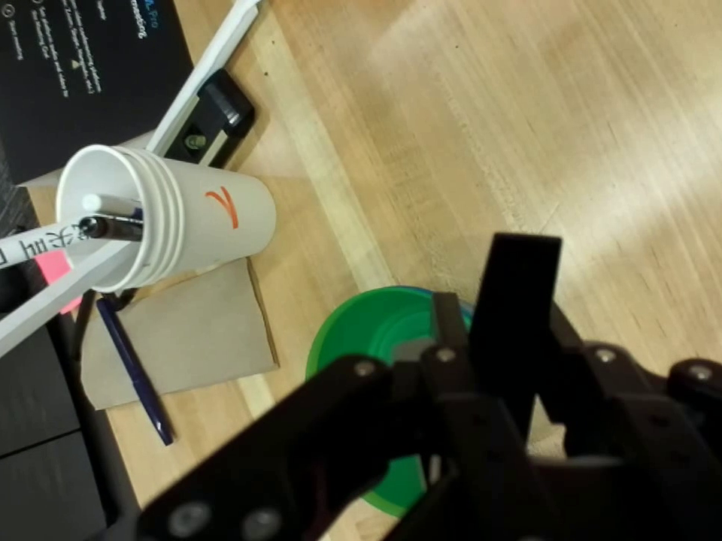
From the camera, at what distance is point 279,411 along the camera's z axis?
10.5cm

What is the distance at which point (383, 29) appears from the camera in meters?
0.33

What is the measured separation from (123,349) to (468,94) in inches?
14.01

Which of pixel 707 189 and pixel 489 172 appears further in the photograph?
pixel 489 172

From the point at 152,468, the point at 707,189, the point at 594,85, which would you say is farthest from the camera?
the point at 152,468

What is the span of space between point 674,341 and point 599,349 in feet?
0.53

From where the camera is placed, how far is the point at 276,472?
89 millimetres

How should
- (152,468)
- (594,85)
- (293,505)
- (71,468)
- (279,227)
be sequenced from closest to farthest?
(293,505), (594,85), (279,227), (152,468), (71,468)

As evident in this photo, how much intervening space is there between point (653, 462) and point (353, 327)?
233 millimetres

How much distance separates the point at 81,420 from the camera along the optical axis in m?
2.55

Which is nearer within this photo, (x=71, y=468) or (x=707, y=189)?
(x=707, y=189)

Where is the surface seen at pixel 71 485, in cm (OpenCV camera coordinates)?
(-121.3, 90.7, 240.5)

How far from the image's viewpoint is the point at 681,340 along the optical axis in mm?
255

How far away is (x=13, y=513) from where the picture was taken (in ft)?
7.23

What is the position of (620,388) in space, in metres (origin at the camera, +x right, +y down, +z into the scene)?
(0.053, 0.024, 0.110)

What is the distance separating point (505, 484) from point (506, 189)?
240mm

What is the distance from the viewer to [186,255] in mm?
323

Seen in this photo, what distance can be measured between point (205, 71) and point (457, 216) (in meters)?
0.21

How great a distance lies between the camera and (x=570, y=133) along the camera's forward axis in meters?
0.28

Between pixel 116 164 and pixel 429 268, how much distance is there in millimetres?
186

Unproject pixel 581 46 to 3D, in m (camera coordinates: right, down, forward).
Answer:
(0.110, -0.112, 0.268)

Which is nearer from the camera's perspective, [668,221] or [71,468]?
[668,221]

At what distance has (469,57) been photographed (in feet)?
0.99
